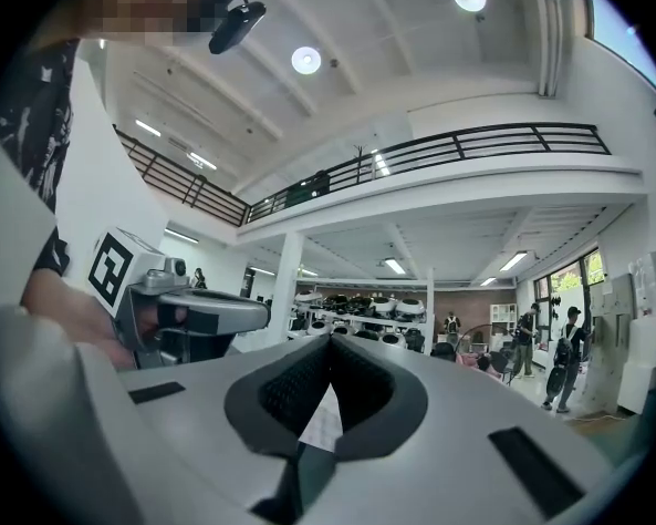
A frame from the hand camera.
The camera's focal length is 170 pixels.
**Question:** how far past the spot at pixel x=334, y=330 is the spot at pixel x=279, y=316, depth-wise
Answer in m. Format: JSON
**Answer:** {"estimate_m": 0.45}

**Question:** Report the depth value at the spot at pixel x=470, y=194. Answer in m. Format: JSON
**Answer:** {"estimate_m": 1.38}

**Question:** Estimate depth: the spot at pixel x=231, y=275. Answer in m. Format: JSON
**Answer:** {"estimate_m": 5.57}

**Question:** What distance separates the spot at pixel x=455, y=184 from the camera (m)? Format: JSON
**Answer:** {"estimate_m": 1.49}

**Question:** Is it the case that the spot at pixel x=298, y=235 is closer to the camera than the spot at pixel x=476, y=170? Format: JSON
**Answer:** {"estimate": false}

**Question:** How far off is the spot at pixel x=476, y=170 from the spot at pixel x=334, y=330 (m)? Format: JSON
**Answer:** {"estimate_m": 2.62}

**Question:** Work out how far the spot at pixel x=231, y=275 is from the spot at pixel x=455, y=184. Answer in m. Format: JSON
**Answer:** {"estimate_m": 6.51}

